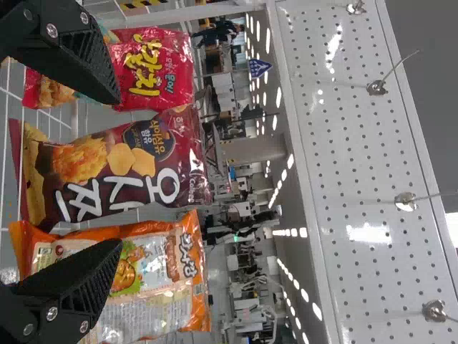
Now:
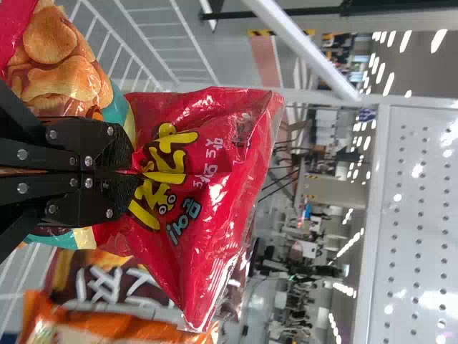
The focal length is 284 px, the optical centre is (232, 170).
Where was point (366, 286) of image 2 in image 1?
[295, 135]
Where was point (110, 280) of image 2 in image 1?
[89, 194]
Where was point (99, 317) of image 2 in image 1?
[90, 231]
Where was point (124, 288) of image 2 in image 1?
[105, 198]
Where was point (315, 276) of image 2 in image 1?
[256, 225]
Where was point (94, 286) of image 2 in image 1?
[75, 203]
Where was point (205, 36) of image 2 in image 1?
hidden
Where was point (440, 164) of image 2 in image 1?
[318, 37]
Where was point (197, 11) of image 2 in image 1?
out of view
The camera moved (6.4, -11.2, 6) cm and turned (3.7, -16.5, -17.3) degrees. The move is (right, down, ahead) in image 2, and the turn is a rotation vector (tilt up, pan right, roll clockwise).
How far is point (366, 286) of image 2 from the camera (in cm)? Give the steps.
In image 1: (295, 135)
Lens distortion: small
With the camera's turn undone = (295, 135) rotated by (-3.7, 16.5, 17.3) degrees = (394, 186)
Shift in y = 186 - 286 = -100 px
Pixels from centre = 186 - 170 = 16 px
Depth = (focal length · move down - pixels from centre · move ahead) / shift = (284 · (-11.2) - 16 · 6) / (-100) = (-3180.8 - 96) / (-100) = -3276.8 / (-100) = 32.8 cm
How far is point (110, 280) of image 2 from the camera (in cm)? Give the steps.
In image 1: (89, 194)
Lens distortion: small
With the camera's turn undone = (89, 194) rotated by (-3.7, 16.5, 17.3) degrees = (176, 181)
Shift in y = 181 - 280 = -99 px
Pixels from centre = 181 - 170 = 11 px
Depth = (focal length · move down - pixels from centre · move ahead) / shift = (284 · (-11.2) - 11 · 6) / (-99) = (-3180.8 - 66) / (-99) = -3246.8 / (-99) = 32.8 cm
